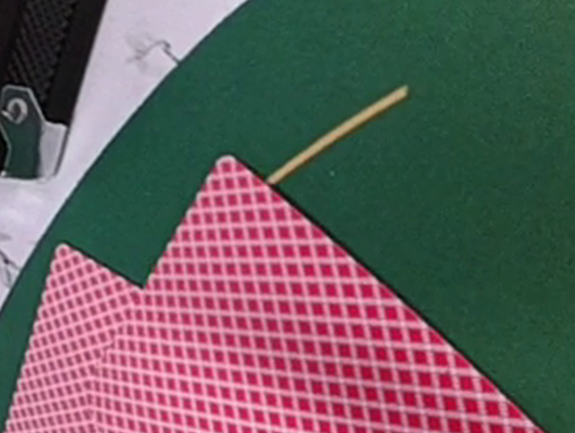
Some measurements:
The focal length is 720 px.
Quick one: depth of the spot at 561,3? 10.3 centimeters
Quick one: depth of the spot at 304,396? 11.9 centimeters
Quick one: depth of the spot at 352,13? 12.5 centimeters
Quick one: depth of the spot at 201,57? 14.6 centimeters
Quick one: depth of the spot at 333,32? 12.7 centimeters
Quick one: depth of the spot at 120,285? 14.9 centimeters
